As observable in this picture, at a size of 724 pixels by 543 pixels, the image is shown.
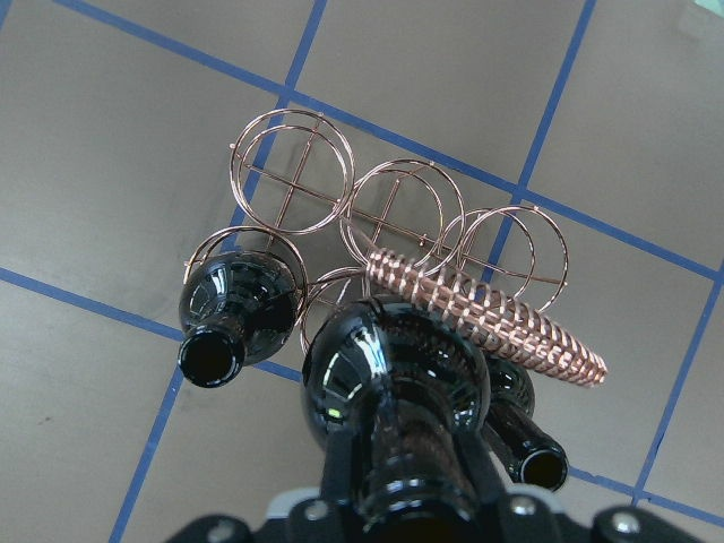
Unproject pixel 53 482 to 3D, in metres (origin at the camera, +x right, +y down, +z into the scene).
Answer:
(-0.284, 0.194, 0.469)

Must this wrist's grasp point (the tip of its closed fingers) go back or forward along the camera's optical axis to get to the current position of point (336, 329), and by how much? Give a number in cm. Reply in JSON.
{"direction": "forward", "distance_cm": 3.8}

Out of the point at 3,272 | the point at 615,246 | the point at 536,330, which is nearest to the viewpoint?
the point at 536,330

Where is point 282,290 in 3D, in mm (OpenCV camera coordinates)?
(-53, 13, 318)

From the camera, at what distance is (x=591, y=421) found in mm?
529

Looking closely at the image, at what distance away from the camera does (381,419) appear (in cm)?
15.0

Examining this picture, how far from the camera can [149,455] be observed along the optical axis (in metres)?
0.478

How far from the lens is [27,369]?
1.506 ft

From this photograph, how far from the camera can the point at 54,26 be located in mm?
441

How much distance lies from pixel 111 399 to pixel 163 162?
8.59 inches

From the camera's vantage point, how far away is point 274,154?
1.545ft

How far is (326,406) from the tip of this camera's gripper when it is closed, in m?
0.039

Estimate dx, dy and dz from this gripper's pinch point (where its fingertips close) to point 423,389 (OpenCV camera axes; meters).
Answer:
(0.007, -0.020, 0.011)

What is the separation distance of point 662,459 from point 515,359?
47.9cm

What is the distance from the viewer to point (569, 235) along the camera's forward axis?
51.0cm

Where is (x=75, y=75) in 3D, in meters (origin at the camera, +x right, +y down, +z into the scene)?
(-0.252, -0.166, 0.446)

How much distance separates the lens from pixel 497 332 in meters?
0.171

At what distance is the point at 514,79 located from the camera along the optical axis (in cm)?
49.3

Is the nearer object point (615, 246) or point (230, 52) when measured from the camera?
point (230, 52)

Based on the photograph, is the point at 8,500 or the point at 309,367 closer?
the point at 309,367

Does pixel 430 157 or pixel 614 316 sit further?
pixel 614 316

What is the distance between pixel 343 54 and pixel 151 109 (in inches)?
6.94

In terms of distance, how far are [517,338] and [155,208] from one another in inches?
15.06

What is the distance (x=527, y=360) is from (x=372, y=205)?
0.325 meters

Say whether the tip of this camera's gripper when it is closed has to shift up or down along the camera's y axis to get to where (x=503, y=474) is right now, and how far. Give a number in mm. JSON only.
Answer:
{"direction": "down", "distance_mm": 83}

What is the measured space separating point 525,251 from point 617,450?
0.755 ft

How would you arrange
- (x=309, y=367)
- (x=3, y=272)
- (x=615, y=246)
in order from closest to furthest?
(x=309, y=367) < (x=3, y=272) < (x=615, y=246)
